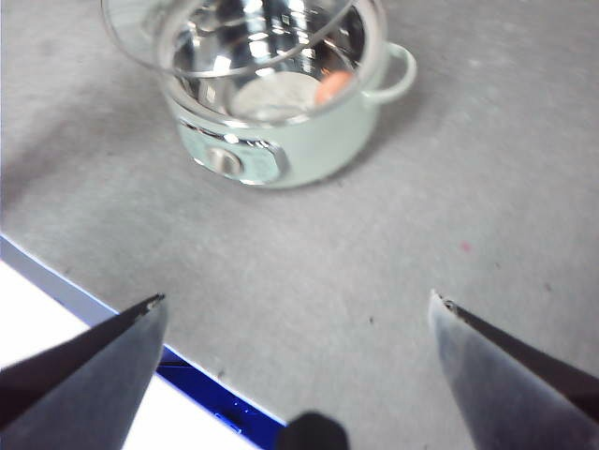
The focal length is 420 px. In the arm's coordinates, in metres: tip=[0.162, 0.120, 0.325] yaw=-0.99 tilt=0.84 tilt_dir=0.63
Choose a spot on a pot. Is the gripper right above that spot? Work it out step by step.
Pot: at (309, 141)
Spot straight below the gripper: (321, 395)
Gap right in the image ≈ -0.009 m
Gap up in the image ≈ 0.219 m
Image right, in the arm's axes = (cos(yaw), sin(yaw)) = (cos(-0.99), sin(-0.99)) = (0.549, -0.836)
Image up, in the arm's axes = (-sin(yaw), cos(yaw)) = (0.836, 0.549)
Move = gap right × image right + gap up × image up = -0.009 × (0.549, -0.836) + 0.219 × (0.836, 0.549) = (0.178, 0.128) m
New position = tip + move = (0.162, 0.120) + (0.178, 0.128) = (0.340, 0.248) m
Distance to move = √(0.178² + 0.128²) = 0.219 m
Lined up (within 0.02 m)? 0.219 ≥ 0.02, so no
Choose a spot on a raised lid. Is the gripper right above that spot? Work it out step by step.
Raised lid: at (226, 38)
Spot straight below the gripper: (321, 395)
Gap right in the image ≈ -0.108 m
Gap up in the image ≈ 0.378 m
Image right, in the arm's axes = (cos(yaw), sin(yaw)) = (cos(-0.99), sin(-0.99)) = (0.549, -0.836)
Image up, in the arm's axes = (-sin(yaw), cos(yaw)) = (0.836, 0.549)
Move = gap right × image right + gap up × image up = -0.108 × (0.549, -0.836) + 0.378 × (0.836, 0.549) = (0.257, 0.298) m
New position = tip + move = (0.162, 0.120) + (0.257, 0.298) = (0.419, 0.418) m
Distance to move = √(0.257² + 0.298²) = 0.394 m
Lined up (within 0.02 m)? 0.394 ≥ 0.02, so no
